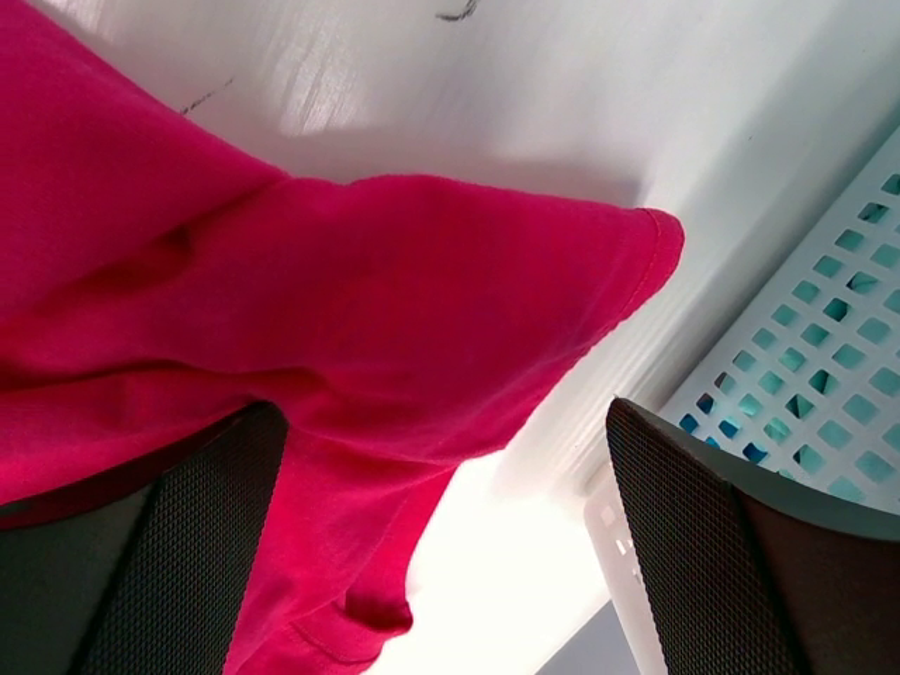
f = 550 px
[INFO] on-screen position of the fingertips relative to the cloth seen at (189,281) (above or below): below
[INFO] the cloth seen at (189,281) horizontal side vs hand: left
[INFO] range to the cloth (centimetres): 11
